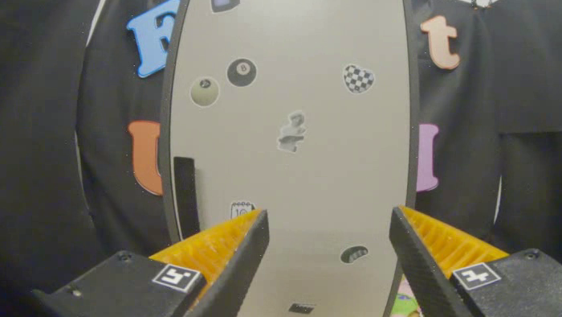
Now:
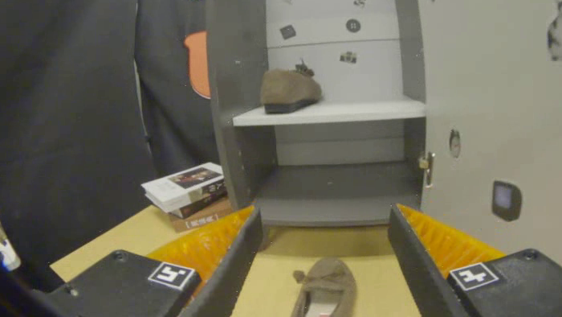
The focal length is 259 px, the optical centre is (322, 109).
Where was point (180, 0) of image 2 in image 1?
[127, 73]
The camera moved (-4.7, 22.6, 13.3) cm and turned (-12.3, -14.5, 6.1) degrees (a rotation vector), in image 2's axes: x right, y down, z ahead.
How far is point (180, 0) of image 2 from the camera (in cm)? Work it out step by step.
In image 1: (127, 73)
Lens distortion: too large to triangulate
Estimated depth ≈ 90.2 cm
